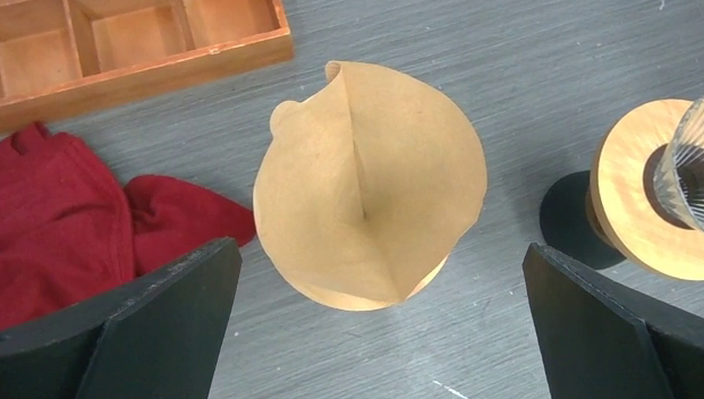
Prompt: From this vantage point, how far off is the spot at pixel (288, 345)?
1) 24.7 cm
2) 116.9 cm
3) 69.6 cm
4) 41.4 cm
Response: 4

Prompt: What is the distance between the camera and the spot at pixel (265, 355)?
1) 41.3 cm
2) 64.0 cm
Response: 1

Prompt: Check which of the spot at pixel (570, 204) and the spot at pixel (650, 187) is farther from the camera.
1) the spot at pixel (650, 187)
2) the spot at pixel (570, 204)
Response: 2

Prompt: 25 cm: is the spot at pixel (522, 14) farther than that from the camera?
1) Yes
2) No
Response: 1

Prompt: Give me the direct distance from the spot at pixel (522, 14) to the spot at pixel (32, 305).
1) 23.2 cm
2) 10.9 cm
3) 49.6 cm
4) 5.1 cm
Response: 3

